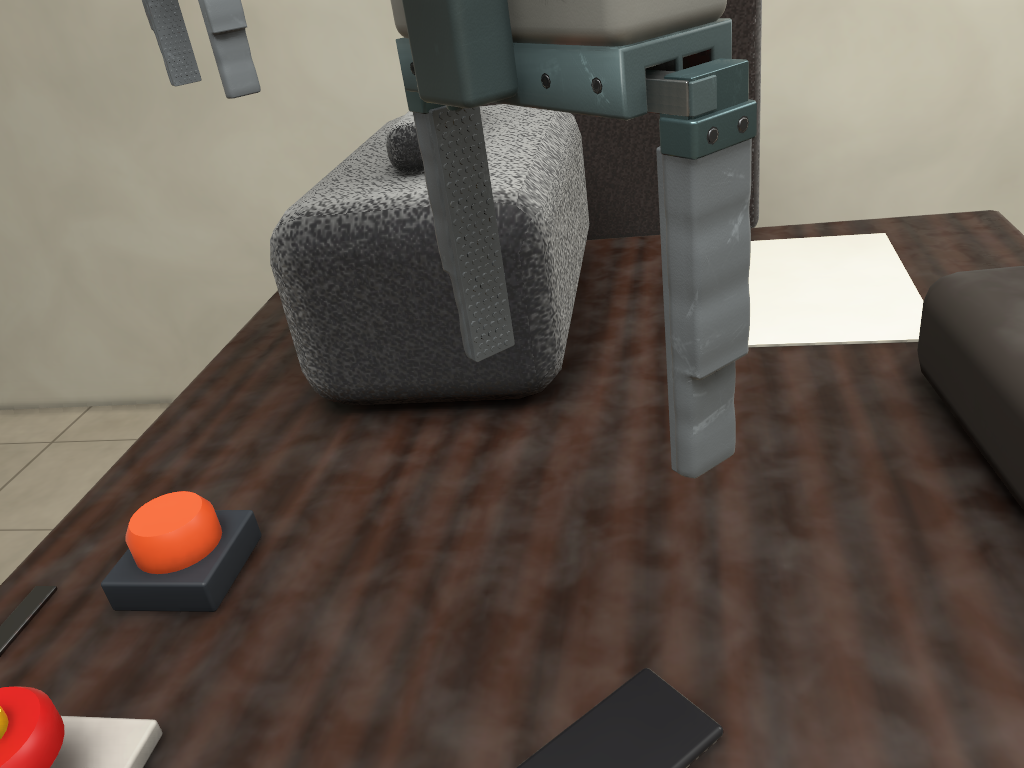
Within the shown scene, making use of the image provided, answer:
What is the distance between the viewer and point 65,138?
2175mm

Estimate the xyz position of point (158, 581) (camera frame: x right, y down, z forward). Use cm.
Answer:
(-26.9, 15.0, 63.1)

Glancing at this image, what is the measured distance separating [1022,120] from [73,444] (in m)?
2.59

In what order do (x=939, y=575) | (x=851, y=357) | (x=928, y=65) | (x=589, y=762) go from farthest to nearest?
1. (x=928, y=65)
2. (x=851, y=357)
3. (x=939, y=575)
4. (x=589, y=762)

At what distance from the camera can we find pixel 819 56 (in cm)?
181.5

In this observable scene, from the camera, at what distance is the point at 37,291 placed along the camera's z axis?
243.5 cm

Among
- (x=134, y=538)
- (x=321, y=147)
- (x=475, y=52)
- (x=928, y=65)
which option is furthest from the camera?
(x=321, y=147)

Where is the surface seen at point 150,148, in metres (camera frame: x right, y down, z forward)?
(-0.938, -0.611, 2.154)

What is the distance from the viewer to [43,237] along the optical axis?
7.671 feet

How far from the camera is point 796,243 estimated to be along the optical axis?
1099 millimetres

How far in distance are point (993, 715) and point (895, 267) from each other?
643 millimetres

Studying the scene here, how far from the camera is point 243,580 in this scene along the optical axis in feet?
2.18

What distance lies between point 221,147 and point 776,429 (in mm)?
1811

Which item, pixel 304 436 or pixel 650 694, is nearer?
pixel 650 694

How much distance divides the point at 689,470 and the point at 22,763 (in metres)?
0.41

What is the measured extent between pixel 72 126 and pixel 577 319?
1.78 m

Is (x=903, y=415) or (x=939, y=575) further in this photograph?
(x=903, y=415)

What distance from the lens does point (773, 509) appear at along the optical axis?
654 millimetres

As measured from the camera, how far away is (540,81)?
0.863 feet

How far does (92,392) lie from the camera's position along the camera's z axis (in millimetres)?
2599

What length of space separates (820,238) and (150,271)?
1.90 meters

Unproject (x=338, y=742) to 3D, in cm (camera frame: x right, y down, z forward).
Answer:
(-10.8, 22.4, 51.9)

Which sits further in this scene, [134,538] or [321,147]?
[321,147]
